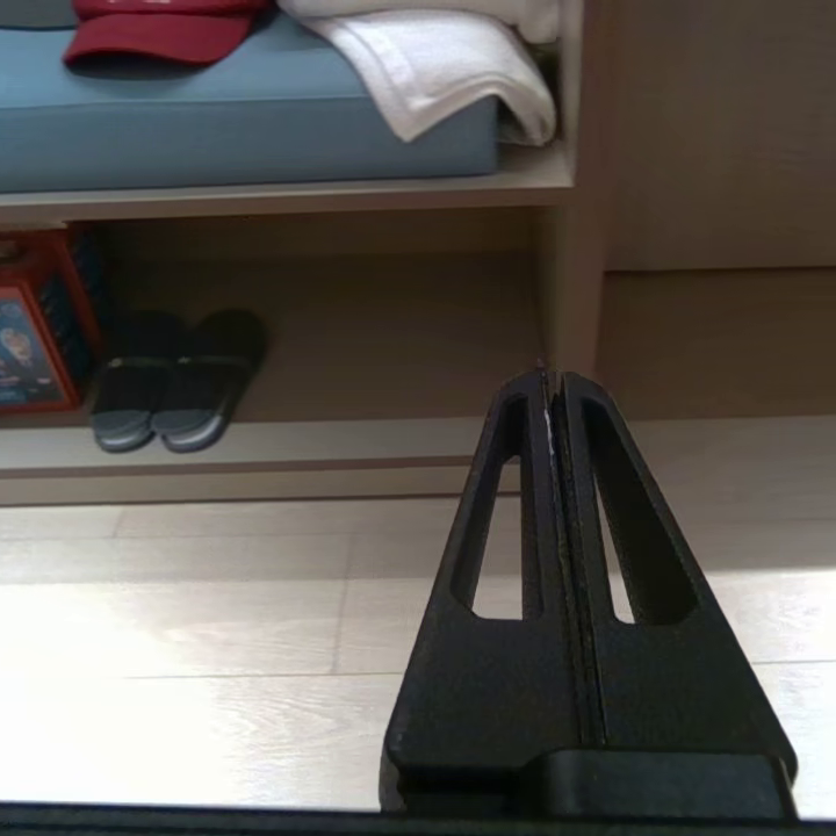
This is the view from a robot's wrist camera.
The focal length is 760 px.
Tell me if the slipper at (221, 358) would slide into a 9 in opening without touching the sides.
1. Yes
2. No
1. Yes
